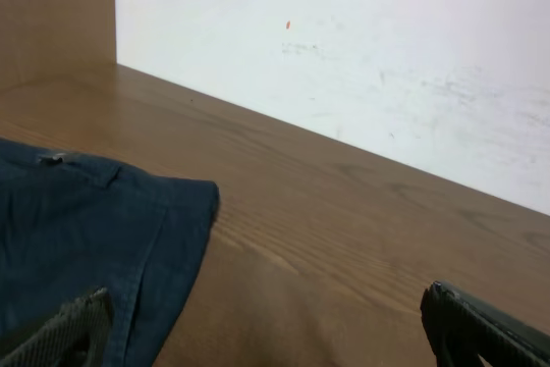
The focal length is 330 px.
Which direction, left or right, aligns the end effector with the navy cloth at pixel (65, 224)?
Left, no doubt.
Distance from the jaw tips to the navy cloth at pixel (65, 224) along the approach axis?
Something like 17.8 cm.
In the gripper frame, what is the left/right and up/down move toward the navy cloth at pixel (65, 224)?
Go 18.2 cm left and 9.1 cm down.
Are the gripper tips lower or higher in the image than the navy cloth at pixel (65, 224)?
In the image, the gripper tips appear lower than the navy cloth at pixel (65, 224).
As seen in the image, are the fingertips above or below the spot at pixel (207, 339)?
In the image, the fingertips are above the spot at pixel (207, 339).
